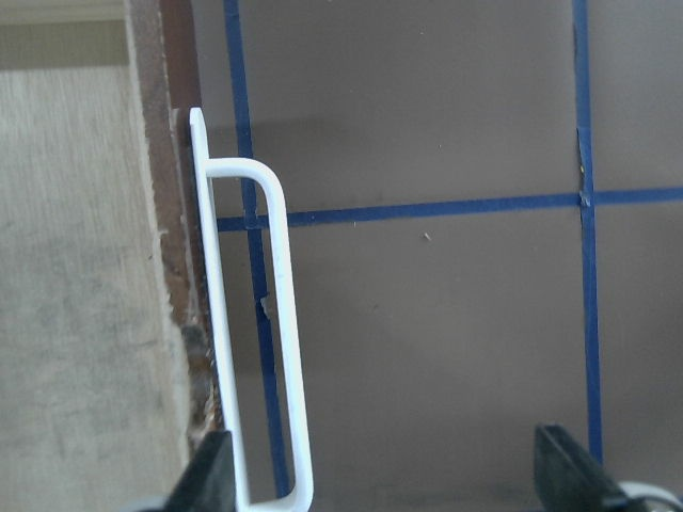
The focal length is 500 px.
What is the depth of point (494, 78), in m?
0.344
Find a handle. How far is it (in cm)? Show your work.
Pixel: (209, 170)
Endpoints: (211, 313), (294, 305)
Apparent size = sqrt((294 - 211)^2 + (313 - 305)^2) = 83 px
True size: about 3.4 cm
Distance from the camera = focal length * true size / apparent size = 500 * 3.4 / 83 = 20.5 cm
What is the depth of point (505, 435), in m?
0.370
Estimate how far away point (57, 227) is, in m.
0.231
